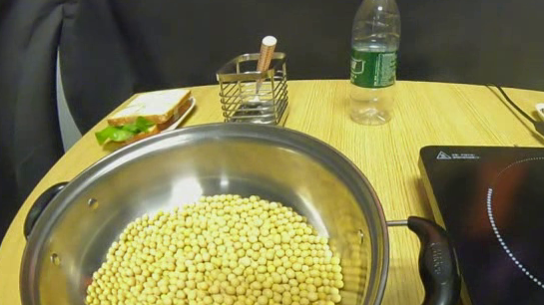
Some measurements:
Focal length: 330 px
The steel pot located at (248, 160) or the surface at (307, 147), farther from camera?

steel pot located at (248, 160)

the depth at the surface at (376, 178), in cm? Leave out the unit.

31.9

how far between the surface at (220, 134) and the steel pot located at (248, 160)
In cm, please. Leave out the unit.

3.9

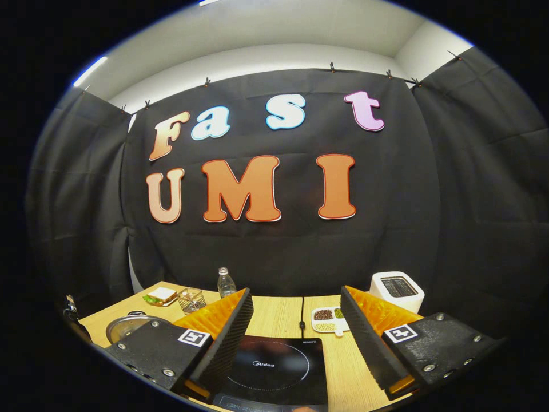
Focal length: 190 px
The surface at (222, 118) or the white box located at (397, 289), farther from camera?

surface at (222, 118)

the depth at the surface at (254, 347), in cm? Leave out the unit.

35.9

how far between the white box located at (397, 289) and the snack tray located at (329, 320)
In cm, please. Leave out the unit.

25.3

